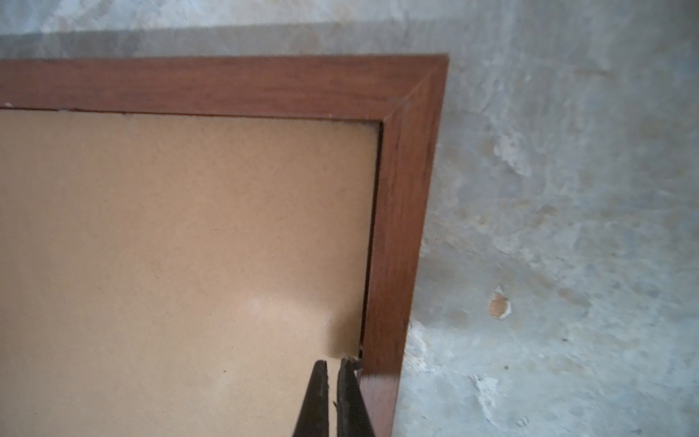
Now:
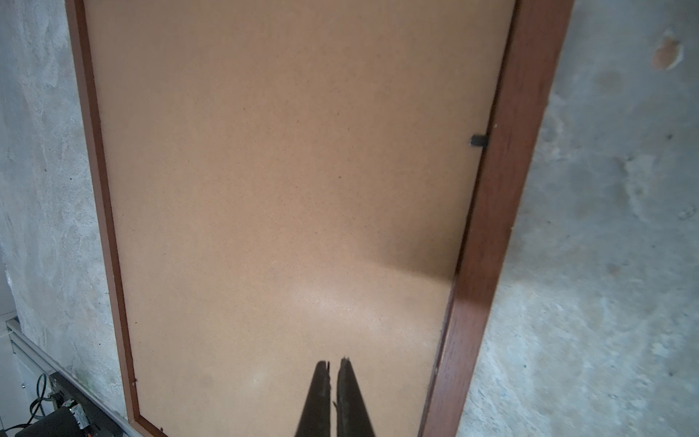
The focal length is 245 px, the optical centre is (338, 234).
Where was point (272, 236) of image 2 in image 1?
[164, 403]
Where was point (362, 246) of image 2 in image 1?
[262, 422]
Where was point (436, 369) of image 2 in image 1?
out of view
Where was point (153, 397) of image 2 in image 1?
out of view
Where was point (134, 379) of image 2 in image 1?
out of view
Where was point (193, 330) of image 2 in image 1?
out of view
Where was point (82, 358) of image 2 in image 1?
out of view
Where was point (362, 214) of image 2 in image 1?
[255, 395]
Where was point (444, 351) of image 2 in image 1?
out of view
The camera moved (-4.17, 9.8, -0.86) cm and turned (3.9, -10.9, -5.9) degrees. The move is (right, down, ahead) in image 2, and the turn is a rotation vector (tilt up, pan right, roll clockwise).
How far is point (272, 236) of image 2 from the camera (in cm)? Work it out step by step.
Match in image 1: (164, 403)
Lens distortion: small, but non-square pixels can throw off triangulation
Estimated depth ≈ 17.3 cm
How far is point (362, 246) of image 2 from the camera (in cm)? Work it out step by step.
Match in image 1: (262, 422)
Lens distortion: small, but non-square pixels can throw off triangulation
Estimated depth ≈ 14.6 cm
